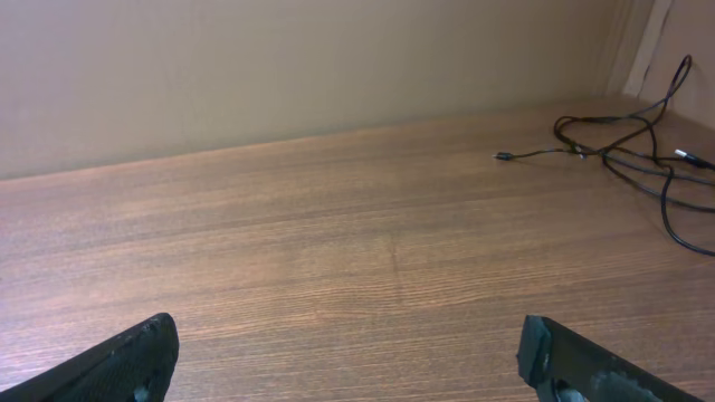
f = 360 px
> How far would I have to move to get from the spot at pixel (297, 64) to the spot at pixel (549, 20) in a straight line?
A) 107 cm
B) 173 cm
C) 66 cm
D) 40 cm
D
> Find the depth of the spot at pixel (504, 118).
A) 41 cm
B) 28 cm
C) 60 cm
D) 19 cm
C
> Is the distance from the camera to the spot at pixel (297, 64) smaller than the distance from the camera to the spot at pixel (616, 227)?
A) Yes
B) No
B
> Say the depth of the spot at pixel (220, 333).
A) 15 cm
B) 30 cm
C) 21 cm
B
> How much farther than the spot at pixel (297, 370) is the spot at pixel (50, 302) from the camera?
A) 9 cm
B) 6 cm
A
> I want to know how far the spot at pixel (549, 20) is from the camera.
A) 12 cm
B) 6 cm
C) 27 cm
D) 57 cm
D
> Work out how far the spot at pixel (504, 118) is from the spot at pixel (297, 370).
A) 9 cm
B) 29 cm
C) 51 cm
D) 16 cm
C
